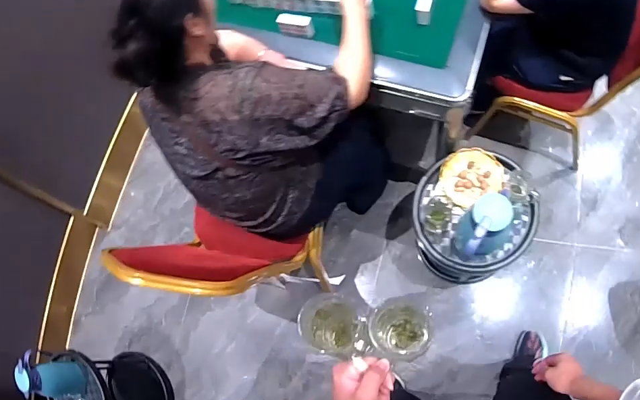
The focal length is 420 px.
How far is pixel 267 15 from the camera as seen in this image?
1.09m

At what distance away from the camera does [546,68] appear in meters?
1.04

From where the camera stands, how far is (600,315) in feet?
4.09

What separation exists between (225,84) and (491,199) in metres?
0.62

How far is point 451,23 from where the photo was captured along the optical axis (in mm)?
929

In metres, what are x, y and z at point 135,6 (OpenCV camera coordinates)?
(-0.329, -0.302, 0.601)

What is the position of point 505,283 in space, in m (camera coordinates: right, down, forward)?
(0.683, 0.343, 1.454)

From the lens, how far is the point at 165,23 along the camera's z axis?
2.159 ft

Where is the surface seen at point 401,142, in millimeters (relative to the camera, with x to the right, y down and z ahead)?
(318, -225, 1590)

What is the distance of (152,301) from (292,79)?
128.5 cm

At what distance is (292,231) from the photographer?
1.16 meters

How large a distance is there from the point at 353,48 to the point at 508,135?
892mm

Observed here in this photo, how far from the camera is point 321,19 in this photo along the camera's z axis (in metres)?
1.01

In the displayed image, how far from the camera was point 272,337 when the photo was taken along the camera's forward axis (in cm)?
149.7

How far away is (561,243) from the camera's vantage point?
1.37m
